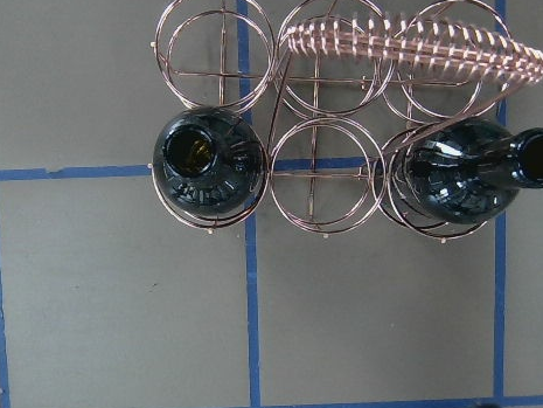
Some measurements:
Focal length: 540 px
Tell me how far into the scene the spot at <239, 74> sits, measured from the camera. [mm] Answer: 501 mm.
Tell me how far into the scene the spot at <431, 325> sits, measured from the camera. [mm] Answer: 522 mm.
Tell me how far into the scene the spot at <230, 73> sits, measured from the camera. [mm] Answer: 502 mm.
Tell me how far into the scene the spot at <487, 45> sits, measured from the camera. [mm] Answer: 191 mm.
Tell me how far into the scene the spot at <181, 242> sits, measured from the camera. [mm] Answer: 512 mm.
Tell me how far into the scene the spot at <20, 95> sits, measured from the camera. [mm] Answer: 499 mm.
